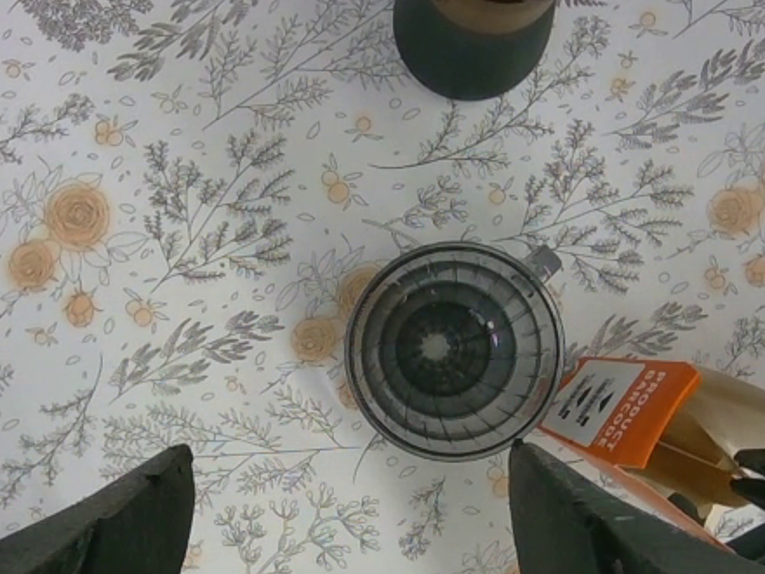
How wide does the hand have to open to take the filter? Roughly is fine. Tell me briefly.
10 cm, roughly.
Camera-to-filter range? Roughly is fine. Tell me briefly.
40 cm from the camera.
